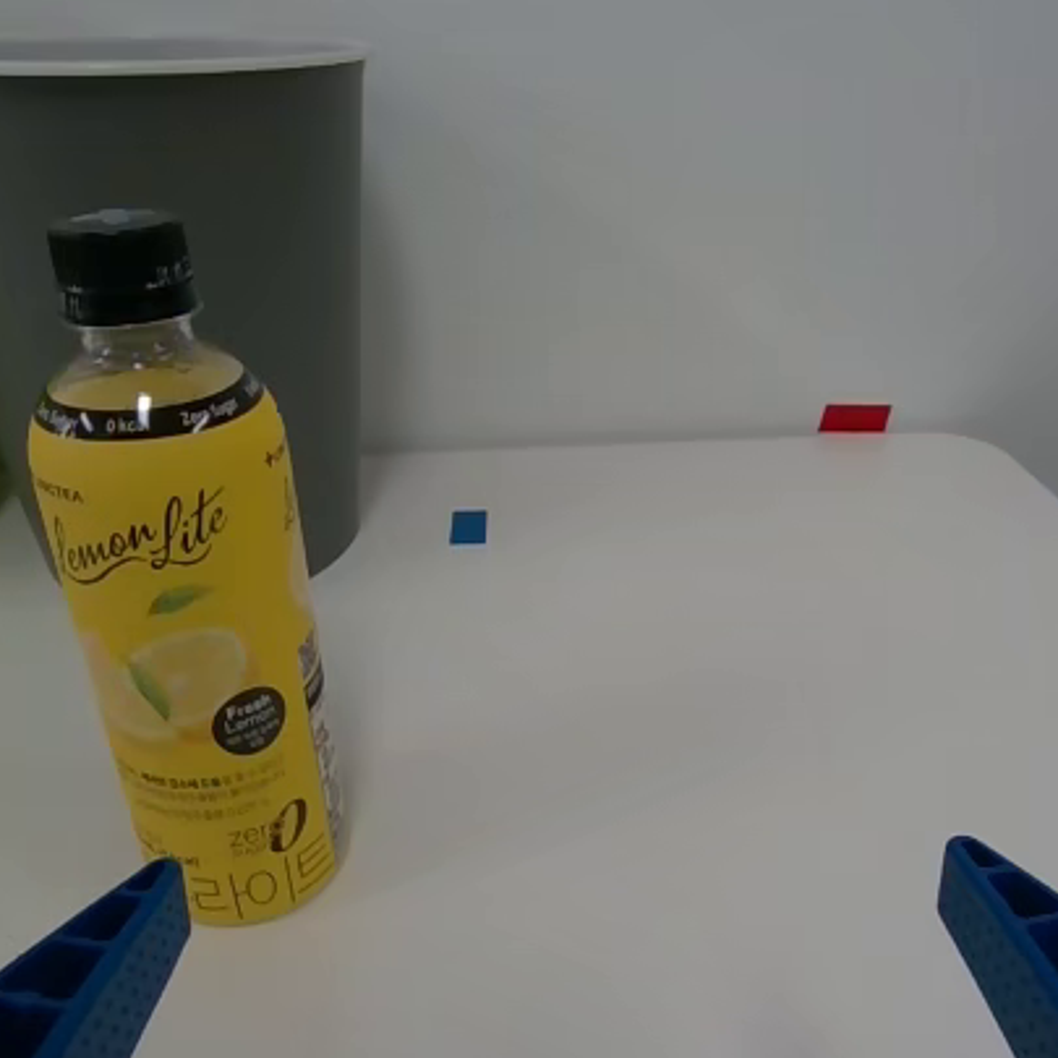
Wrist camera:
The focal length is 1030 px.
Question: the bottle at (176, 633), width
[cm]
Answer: It measures about 6.1 centimeters.

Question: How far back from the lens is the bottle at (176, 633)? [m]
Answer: I'd say 0.257 meters.

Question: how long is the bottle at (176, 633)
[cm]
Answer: It measures roughly 20.5 centimeters.

